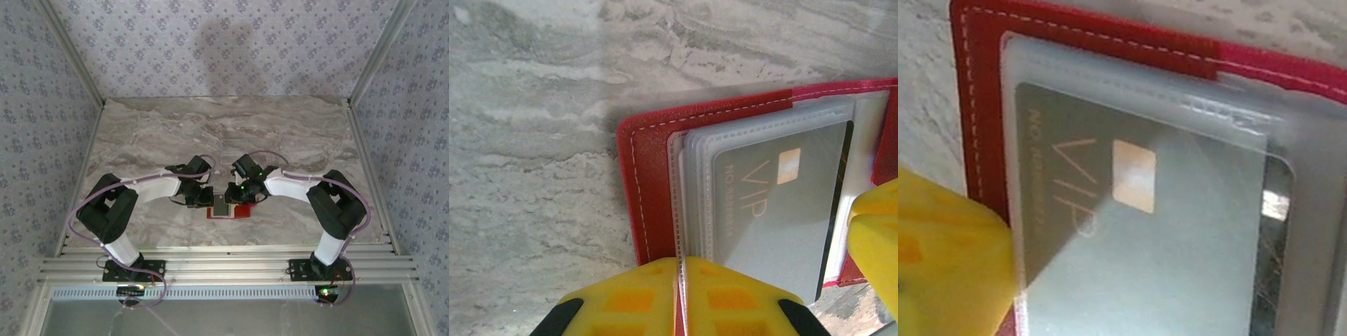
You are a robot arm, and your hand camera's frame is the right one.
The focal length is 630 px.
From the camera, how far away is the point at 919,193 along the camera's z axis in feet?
0.440

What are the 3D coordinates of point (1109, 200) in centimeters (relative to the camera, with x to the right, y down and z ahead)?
(-0.2, 0.5, 10.7)

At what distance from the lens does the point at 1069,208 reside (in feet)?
0.374

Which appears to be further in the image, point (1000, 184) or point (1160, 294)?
point (1000, 184)

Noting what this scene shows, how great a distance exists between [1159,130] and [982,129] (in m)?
0.050

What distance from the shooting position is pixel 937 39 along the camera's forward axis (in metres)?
0.146

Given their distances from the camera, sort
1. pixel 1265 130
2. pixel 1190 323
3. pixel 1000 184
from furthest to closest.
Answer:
pixel 1000 184 → pixel 1190 323 → pixel 1265 130

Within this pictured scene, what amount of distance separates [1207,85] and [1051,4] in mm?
41

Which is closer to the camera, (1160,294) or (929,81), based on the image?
(1160,294)

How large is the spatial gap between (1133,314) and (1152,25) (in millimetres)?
50

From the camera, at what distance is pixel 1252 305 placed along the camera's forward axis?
0.094m

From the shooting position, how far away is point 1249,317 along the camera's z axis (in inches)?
3.76

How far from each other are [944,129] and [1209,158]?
8.5 cm

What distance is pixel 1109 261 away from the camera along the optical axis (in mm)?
112

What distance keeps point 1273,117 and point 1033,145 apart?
48 mm

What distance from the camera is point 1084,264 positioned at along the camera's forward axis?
117mm

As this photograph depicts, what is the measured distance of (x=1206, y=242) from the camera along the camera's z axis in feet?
0.316

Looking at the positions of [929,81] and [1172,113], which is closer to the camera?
[1172,113]

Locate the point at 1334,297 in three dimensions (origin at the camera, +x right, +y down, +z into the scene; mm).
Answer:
(31, 19, 90)

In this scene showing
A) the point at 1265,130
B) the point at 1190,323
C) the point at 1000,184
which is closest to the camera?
the point at 1265,130

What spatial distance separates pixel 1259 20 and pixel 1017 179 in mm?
55

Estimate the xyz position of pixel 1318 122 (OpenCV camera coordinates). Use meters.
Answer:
(0.026, -0.006, 0.081)

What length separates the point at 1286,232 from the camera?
87 millimetres
